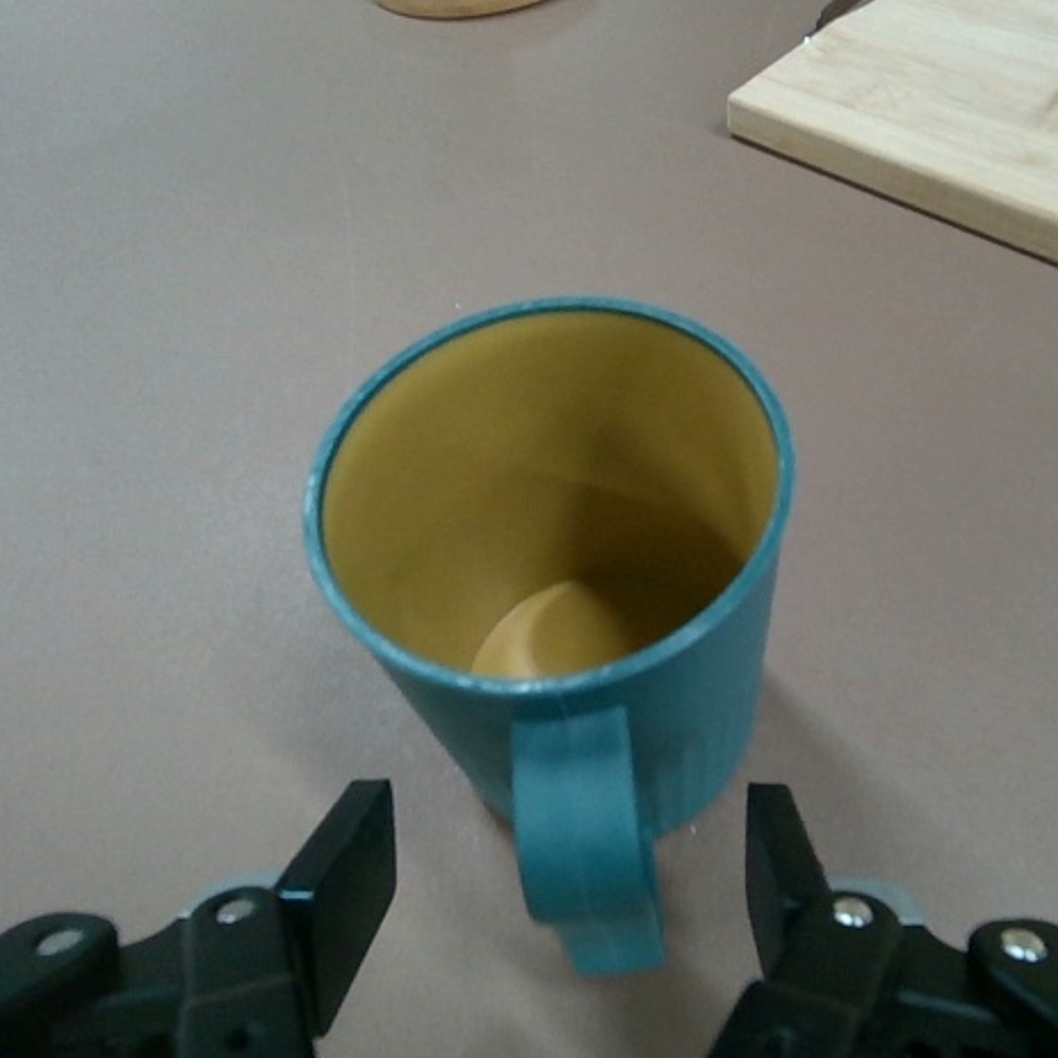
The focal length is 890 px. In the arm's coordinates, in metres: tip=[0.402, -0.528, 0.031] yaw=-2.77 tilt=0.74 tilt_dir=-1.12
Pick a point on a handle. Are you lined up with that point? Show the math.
Handle: at (568, 856)
Spot straight below the gripper: (567, 855)
Offset right in the picture ≈ 0.007 m
Offset up in the picture ≈ -0.012 m
Picture right, in the arm's axes = (cos(yaw), sin(yaw)) = (cos(-2.77), sin(-2.77)) = (-0.932, -0.363)
Picture up, in the arm's axes = (-sin(yaw), cos(yaw)) = (0.363, -0.932)
Move = offset right * picture right + offset up * picture up = 0.007 * (-0.932, -0.363) + (-0.012) * (0.363, -0.932) = (-0.011, 0.009) m
New position = tip + move = (0.402, -0.528) + (-0.011, 0.009) = (0.391, -0.519) m
Distance to move = sqrt((-0.011)^2 + 0.009^2) = 0.014 m
Lined up (within 0.02 m)? 0.014 < 0.02, so yes
